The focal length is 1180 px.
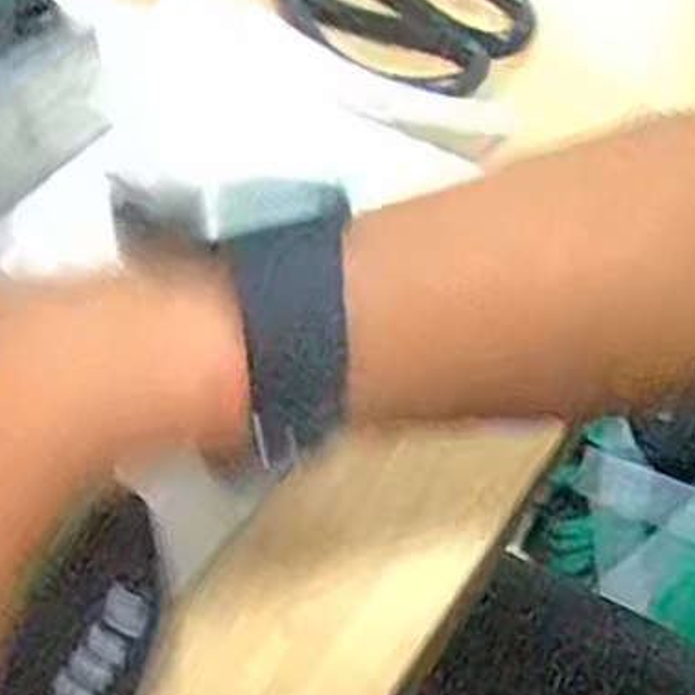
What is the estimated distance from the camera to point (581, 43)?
2.737 feet

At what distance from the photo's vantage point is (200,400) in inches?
8.68

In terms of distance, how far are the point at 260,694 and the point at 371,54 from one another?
0.298m

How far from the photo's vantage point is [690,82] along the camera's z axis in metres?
0.820

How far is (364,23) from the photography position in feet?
1.729

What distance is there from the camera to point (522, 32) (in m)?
0.527

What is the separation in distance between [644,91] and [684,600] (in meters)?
0.422

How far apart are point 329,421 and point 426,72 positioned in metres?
0.302

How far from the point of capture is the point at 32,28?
34.3 centimetres

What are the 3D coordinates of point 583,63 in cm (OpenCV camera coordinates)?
(16.9, -20.3, 85.4)

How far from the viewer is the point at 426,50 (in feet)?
1.689

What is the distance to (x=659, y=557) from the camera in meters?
0.976

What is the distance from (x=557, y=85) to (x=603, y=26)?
0.079m

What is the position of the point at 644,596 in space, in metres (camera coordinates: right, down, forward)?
(0.252, 0.211, 0.996)

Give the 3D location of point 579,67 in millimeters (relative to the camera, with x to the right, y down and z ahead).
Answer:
(168, -202, 859)

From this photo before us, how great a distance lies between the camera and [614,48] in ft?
2.703
